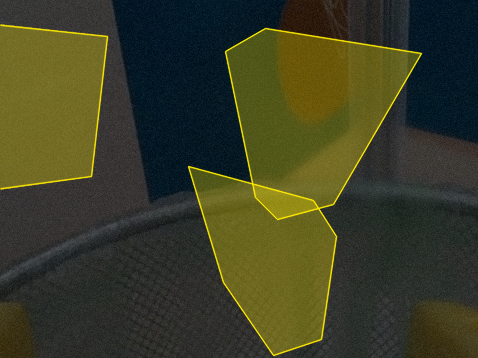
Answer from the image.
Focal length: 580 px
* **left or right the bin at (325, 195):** right
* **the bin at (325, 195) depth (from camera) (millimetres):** 201
